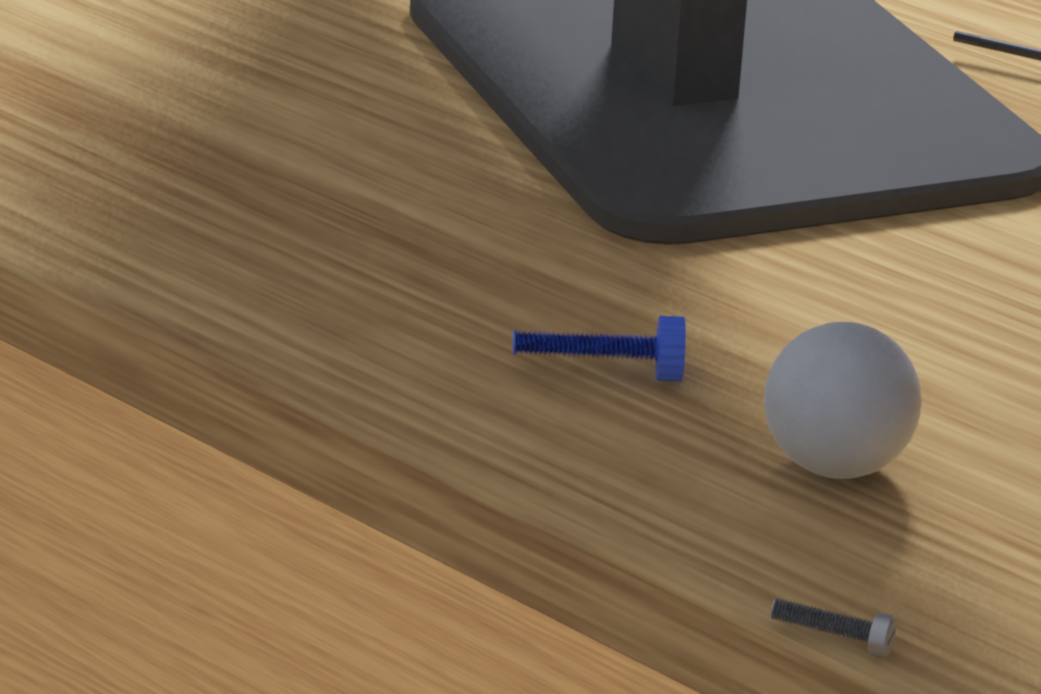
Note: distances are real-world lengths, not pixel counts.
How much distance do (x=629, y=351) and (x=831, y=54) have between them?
24.4cm

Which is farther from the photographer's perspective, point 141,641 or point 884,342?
point 141,641

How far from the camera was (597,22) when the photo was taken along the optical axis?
3.774ft

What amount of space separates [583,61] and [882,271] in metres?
0.165

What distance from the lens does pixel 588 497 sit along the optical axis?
0.874 meters

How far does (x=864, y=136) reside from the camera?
107.3 centimetres

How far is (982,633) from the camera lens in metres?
0.823

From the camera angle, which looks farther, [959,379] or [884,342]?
[959,379]

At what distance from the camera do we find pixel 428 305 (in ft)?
3.183

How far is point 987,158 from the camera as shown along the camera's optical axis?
3.485 ft

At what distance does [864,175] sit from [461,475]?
0.750 ft

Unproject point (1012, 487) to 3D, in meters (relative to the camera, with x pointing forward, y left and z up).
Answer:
(0.890, -0.139, -0.040)

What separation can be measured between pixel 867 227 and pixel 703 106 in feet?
0.284

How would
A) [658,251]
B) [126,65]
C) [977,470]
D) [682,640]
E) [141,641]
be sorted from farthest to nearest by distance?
[141,641] → [126,65] → [658,251] → [977,470] → [682,640]

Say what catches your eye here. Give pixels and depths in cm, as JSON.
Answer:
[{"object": "ball", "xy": [842, 400], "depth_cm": 86.3}]

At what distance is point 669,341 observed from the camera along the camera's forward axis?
924mm

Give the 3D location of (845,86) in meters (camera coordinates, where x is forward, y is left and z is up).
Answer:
(1.110, -0.114, 0.092)

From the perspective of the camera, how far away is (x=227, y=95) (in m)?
1.102
